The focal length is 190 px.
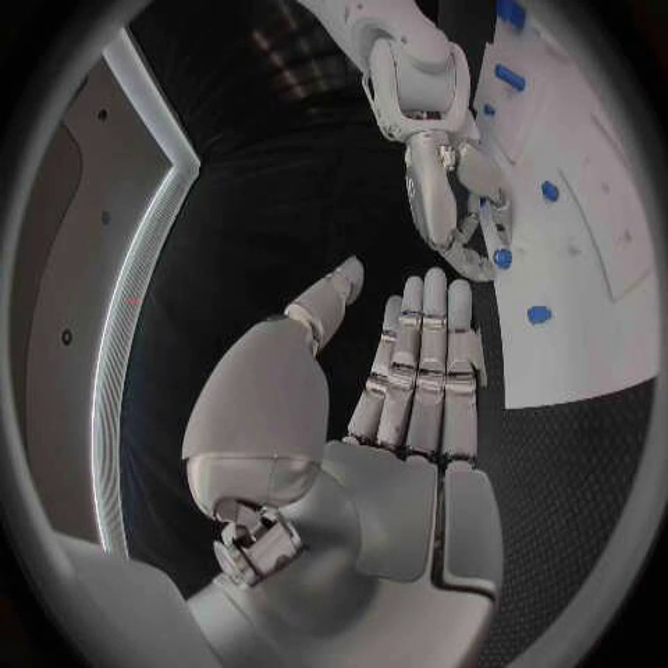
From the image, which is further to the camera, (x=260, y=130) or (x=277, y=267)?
(x=260, y=130)

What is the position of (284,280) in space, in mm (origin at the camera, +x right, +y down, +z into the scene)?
(-206, -167, 725)

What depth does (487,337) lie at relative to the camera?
243mm

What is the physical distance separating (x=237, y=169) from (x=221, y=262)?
2.597 ft

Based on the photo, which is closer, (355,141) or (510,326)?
(510,326)

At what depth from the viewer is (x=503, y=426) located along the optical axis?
194 mm

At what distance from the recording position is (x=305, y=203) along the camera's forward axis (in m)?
0.862

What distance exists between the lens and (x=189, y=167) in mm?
1106

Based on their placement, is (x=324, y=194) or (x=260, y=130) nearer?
(x=324, y=194)

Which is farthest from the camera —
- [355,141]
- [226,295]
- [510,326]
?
[355,141]

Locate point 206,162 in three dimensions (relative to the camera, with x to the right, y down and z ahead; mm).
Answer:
(-1182, -1244, 1224)

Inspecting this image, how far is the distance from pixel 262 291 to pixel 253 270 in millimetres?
109

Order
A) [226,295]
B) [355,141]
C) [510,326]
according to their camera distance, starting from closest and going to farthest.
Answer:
[510,326], [226,295], [355,141]

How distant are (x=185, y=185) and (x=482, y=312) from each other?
1.948m

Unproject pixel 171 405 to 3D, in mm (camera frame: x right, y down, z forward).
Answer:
(-686, 240, 595)

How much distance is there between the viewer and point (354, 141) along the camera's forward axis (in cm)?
100.0

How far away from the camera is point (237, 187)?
3.337ft

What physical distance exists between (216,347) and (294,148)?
1.175m

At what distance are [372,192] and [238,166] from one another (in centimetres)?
107.2

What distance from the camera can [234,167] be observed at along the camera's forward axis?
112.4 centimetres

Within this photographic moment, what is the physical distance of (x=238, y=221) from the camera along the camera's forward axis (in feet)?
2.914

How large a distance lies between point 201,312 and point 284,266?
41.5cm

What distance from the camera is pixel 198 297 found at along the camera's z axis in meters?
0.751
